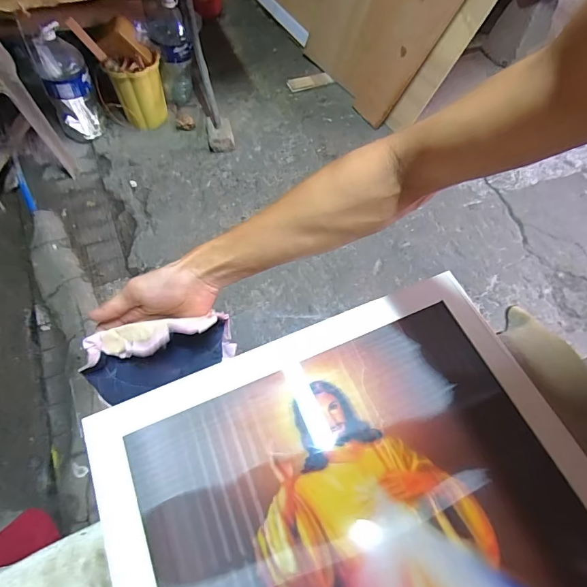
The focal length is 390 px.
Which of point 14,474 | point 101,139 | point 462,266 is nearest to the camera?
point 14,474

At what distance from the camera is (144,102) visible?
5.156 ft

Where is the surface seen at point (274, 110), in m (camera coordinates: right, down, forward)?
(-0.087, -0.851, 1.805)

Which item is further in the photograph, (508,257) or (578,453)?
(508,257)

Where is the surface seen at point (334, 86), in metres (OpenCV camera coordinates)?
(0.191, -0.979, 1.831)

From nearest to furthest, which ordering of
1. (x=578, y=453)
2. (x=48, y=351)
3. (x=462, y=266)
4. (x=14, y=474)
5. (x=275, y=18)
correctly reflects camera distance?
1. (x=578, y=453)
2. (x=14, y=474)
3. (x=48, y=351)
4. (x=462, y=266)
5. (x=275, y=18)

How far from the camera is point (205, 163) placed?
160.8 cm

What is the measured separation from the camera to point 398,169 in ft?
1.072

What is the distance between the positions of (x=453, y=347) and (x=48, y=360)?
1.134 meters

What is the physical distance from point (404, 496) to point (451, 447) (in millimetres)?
332

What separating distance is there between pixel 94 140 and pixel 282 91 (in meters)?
0.882

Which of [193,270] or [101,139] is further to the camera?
[101,139]

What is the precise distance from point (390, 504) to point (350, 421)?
0.260 feet

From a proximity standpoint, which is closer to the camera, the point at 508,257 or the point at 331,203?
the point at 331,203

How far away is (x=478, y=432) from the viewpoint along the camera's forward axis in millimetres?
645

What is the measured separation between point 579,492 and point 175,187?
58.47 inches

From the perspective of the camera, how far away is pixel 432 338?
0.675 meters

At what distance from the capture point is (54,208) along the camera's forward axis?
1444 mm

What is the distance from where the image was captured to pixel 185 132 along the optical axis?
166.8 centimetres

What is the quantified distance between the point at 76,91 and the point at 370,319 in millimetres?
1547

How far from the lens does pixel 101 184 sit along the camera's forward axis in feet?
4.984

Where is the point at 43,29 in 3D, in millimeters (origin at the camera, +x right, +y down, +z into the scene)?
(-842, -891, 1309)

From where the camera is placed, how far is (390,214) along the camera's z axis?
0.358 metres
